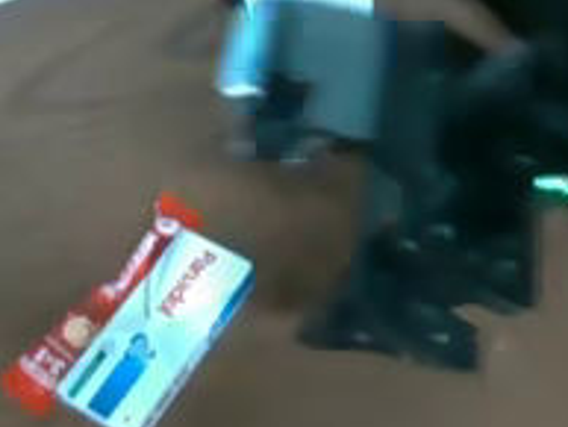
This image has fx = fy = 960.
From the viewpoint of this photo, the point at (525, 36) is 11 in away.
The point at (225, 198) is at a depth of 24 in.
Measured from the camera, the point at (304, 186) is 24 in away.
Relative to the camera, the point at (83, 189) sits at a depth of 24 in.
